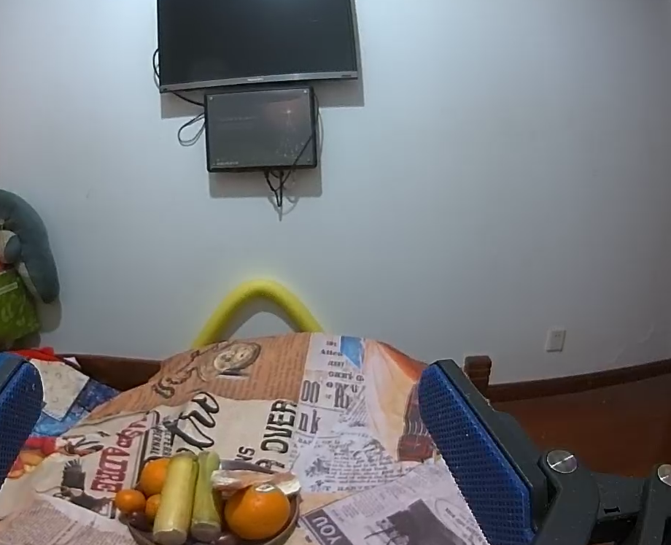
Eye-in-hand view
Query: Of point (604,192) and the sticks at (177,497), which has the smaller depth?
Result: the sticks at (177,497)
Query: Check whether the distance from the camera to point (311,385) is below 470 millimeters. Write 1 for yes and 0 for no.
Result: 0
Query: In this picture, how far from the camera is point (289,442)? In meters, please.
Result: 0.634 meters
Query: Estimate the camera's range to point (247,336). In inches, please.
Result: 68.2 inches
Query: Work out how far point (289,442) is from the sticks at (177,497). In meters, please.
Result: 0.251 meters
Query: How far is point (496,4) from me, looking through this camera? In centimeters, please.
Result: 148.2 centimeters
